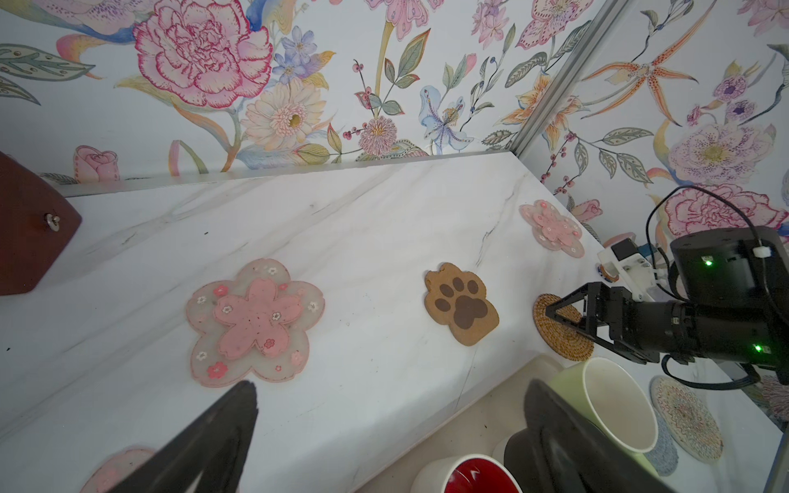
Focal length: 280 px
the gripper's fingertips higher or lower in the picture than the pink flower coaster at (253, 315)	lower
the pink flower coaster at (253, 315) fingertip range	29.7 centimeters
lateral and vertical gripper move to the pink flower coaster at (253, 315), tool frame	left by 16.4 centimeters; down by 14.0 centimeters
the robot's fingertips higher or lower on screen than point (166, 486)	higher
